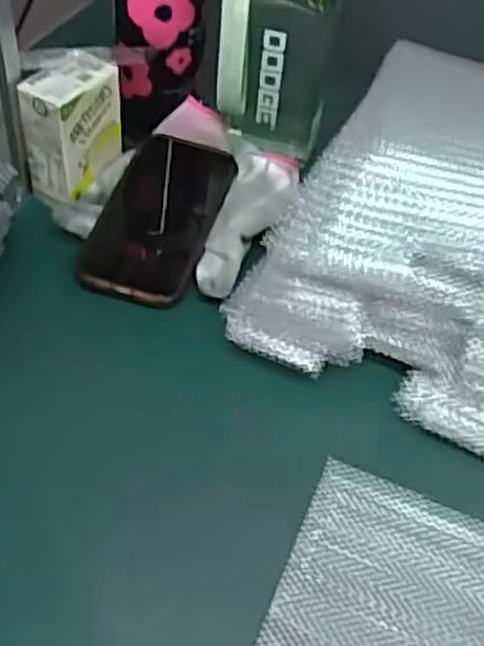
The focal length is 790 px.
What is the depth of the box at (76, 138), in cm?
60.4
